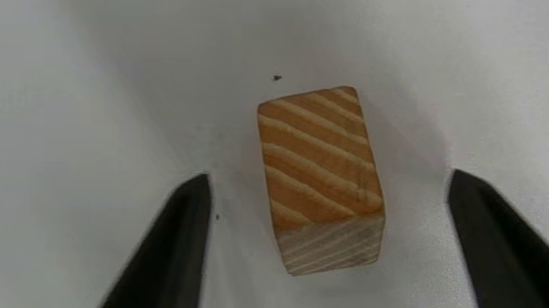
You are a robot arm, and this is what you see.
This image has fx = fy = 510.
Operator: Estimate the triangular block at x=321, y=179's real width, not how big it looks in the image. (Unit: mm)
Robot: 25 millimetres
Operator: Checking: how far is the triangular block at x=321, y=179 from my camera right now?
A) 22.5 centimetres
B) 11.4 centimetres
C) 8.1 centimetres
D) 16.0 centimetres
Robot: B)
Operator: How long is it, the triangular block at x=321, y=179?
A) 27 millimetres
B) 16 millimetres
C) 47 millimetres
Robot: C)
